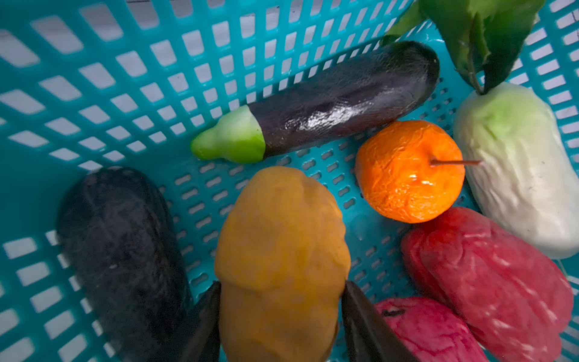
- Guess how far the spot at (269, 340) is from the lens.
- It's 2.8 inches away.
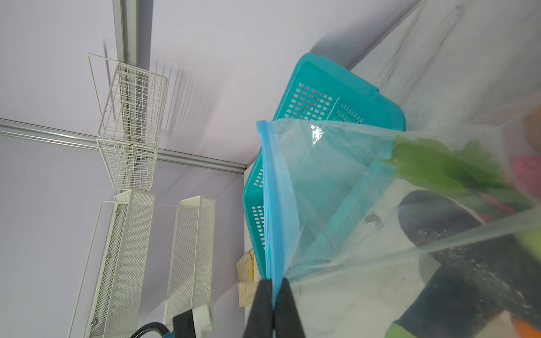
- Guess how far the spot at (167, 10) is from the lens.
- It's 13.4 inches away.
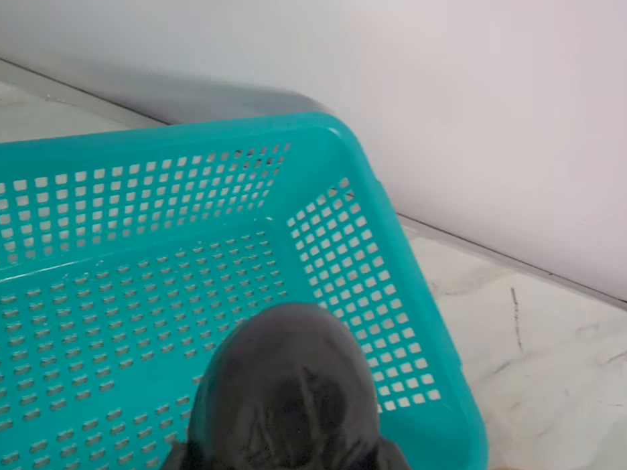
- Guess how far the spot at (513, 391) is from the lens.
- It's 19.3 inches away.
